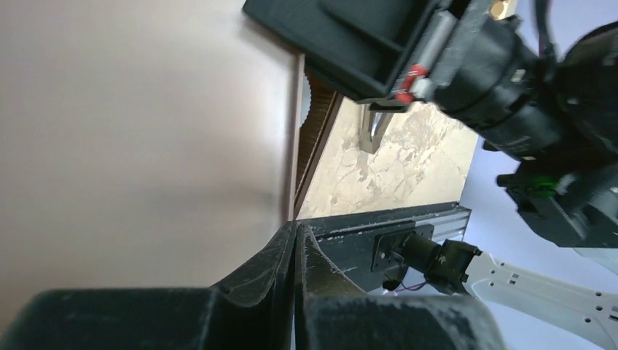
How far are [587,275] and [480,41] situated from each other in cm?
72.1

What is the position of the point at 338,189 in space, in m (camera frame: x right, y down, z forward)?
(0.037, 0.020, 0.452)

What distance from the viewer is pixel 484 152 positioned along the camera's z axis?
2.543 ft

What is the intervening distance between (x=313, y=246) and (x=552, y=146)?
0.182m

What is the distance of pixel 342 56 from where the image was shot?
162 millimetres

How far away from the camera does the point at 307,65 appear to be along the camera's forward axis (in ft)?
0.621

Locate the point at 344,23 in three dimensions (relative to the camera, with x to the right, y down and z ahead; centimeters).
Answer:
(1.6, -7.7, 15.9)

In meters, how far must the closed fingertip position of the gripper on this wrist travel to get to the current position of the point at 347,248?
0.370

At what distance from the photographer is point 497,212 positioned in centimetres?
76.1

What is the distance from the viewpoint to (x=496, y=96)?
179mm

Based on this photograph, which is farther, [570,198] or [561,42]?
[561,42]

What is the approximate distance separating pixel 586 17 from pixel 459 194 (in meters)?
0.436

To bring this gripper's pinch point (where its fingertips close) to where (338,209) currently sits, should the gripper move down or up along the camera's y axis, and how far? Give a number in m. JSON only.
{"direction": "down", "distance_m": 0.025}

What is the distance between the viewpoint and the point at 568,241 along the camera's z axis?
213 mm

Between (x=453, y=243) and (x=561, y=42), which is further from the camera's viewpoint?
(x=561, y=42)

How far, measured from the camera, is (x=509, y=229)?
0.743 m

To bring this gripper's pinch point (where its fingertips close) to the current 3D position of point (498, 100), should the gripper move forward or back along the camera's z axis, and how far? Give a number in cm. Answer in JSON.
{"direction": "forward", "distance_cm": 3.3}

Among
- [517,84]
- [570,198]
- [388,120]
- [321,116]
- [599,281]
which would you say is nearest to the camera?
[517,84]

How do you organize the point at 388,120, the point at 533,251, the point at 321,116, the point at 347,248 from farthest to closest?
the point at 533,251
the point at 347,248
the point at 388,120
the point at 321,116

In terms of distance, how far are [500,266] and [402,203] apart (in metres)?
0.186

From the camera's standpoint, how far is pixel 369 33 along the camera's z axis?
15.8cm

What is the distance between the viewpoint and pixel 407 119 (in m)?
0.516

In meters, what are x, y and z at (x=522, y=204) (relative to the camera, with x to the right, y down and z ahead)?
(0.148, 0.020, 0.220)

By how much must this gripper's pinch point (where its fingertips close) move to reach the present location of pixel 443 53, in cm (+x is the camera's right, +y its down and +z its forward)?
(7.3, -8.6, 0.8)

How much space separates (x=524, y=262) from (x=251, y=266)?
0.828 m

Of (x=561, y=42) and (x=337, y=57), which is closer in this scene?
(x=337, y=57)

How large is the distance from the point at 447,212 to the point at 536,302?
348 millimetres
